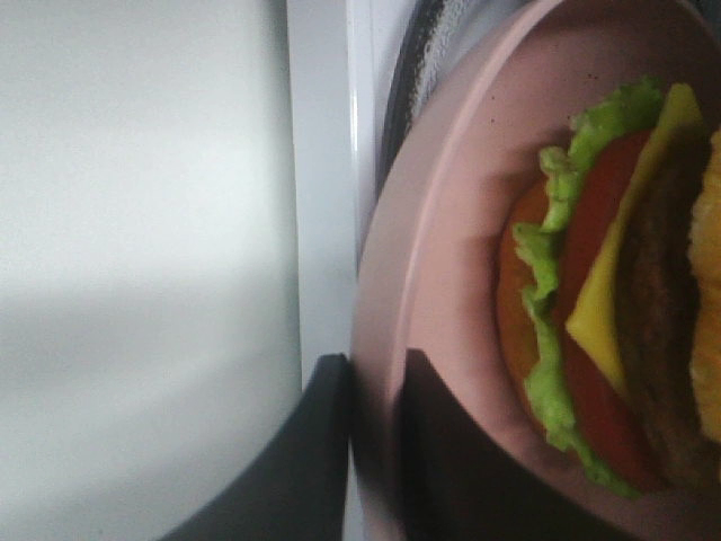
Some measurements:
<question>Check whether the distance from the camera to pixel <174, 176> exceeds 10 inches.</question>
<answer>Nope</answer>
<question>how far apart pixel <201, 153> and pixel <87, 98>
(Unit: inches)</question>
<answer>I get 1.3 inches.</answer>
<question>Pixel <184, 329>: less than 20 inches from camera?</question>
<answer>Yep</answer>
